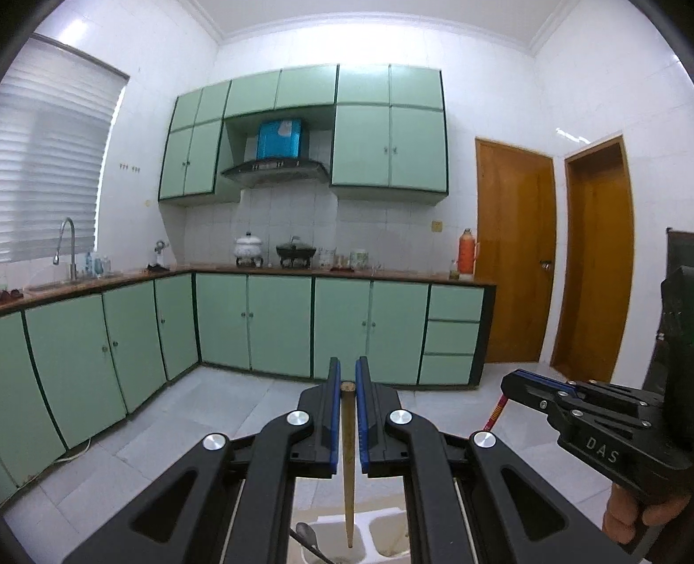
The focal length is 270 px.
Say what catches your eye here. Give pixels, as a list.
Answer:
- plain wooden chopstick (348, 458)
- metal spoon (308, 540)
- white two-compartment utensil holder (365, 531)

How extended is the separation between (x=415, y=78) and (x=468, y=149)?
78.3 centimetres

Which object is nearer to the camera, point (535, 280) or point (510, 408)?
point (510, 408)

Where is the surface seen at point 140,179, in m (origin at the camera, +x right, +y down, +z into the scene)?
(-1.664, -0.851, 1.609)

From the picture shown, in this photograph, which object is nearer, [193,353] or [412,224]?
[193,353]

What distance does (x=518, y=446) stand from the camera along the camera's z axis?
1034mm

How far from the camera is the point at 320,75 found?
160.2cm

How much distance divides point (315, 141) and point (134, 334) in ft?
6.524

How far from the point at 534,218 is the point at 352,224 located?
1.670 metres

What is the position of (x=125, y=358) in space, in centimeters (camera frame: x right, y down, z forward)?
(-120.4, 40.0, 106.5)

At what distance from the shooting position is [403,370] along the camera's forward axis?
1714 mm

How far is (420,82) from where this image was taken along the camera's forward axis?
153.9 cm

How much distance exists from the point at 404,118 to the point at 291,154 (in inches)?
34.05

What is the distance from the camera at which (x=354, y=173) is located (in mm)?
1687

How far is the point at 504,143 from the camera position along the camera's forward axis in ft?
6.331

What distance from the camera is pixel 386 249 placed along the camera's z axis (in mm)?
2163

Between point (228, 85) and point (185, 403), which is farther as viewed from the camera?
point (228, 85)

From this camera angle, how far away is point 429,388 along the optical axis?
1747mm
